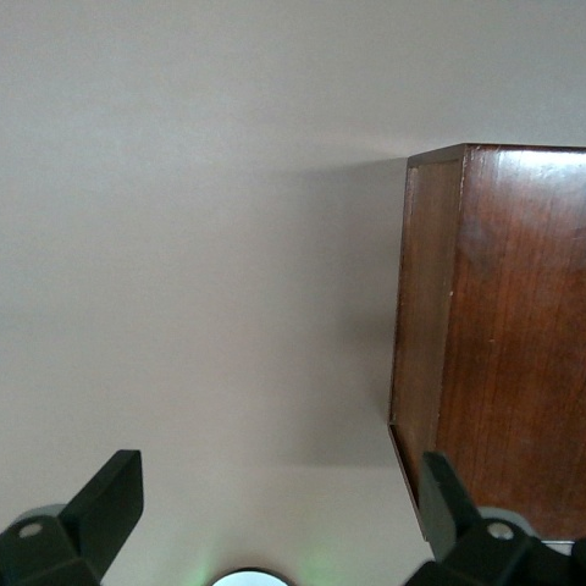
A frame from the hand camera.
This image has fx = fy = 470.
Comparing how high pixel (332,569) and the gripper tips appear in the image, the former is lower.
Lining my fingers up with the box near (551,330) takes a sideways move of 20 centimetres right.
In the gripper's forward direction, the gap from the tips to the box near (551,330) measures 22 centimetres.
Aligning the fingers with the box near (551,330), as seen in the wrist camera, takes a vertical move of 2 centimetres up.
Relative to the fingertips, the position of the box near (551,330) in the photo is higher.
